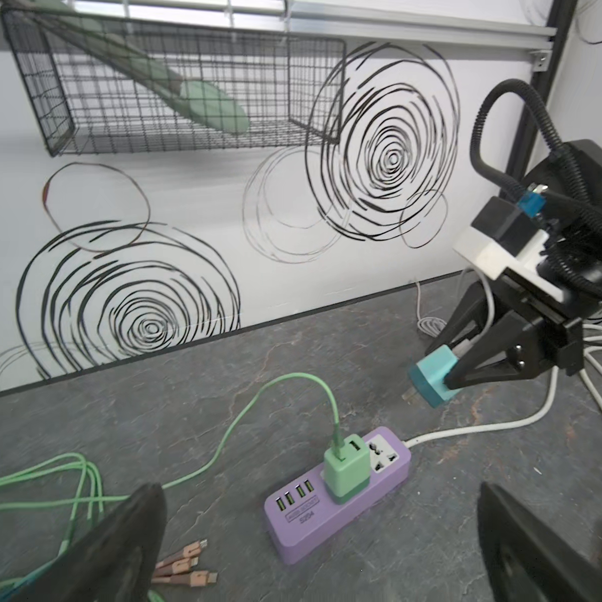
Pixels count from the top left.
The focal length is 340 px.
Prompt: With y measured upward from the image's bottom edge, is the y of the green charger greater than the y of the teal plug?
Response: no

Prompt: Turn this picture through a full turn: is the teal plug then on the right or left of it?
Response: right

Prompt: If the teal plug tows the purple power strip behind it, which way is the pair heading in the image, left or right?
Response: right

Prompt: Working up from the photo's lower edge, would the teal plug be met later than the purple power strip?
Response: yes

